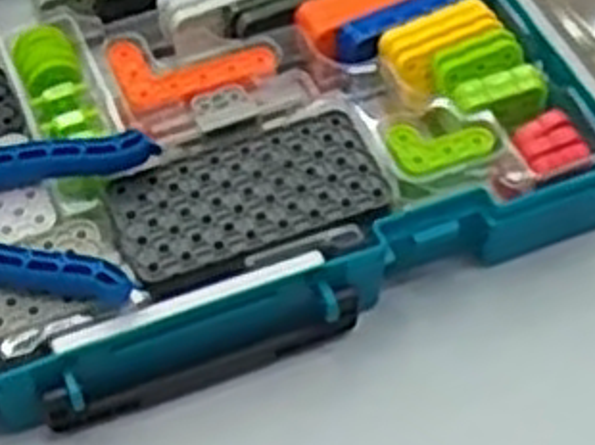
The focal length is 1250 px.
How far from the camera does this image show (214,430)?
456mm

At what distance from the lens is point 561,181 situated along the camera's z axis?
18.95 inches

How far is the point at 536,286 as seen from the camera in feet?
1.63

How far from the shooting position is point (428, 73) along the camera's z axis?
0.52m

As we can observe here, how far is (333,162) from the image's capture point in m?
0.48

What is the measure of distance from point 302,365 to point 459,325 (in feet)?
0.21

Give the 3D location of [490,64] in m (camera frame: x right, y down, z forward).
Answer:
(0.078, -0.065, 0.515)

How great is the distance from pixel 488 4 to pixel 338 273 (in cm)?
15.1

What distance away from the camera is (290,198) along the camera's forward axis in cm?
47.2

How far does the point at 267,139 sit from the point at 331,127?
0.084 feet

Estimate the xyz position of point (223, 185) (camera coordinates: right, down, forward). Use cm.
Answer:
(-2.8, -1.4, 47.5)

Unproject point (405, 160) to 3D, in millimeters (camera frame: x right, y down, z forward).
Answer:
(41, -24, 484)

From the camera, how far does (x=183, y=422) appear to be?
0.46 metres

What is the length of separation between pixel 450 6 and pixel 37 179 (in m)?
0.19

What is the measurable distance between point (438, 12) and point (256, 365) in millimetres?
171

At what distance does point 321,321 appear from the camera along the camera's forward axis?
1.542 ft

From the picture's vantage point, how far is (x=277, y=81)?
513 millimetres

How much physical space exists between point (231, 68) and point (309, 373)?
0.13m
